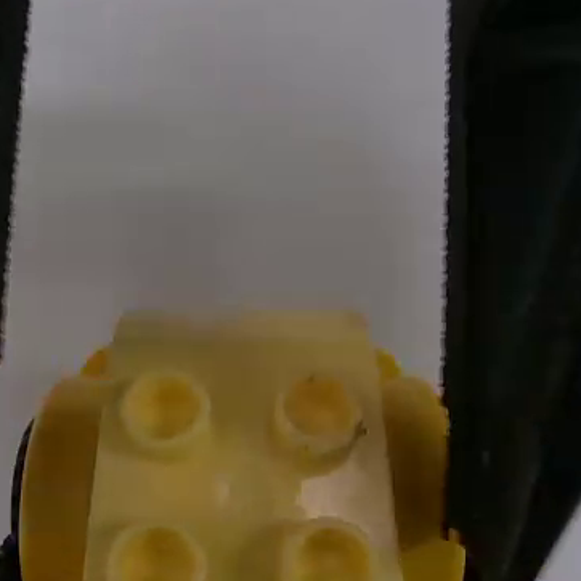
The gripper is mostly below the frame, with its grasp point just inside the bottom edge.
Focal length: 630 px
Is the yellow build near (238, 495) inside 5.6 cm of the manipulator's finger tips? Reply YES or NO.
YES
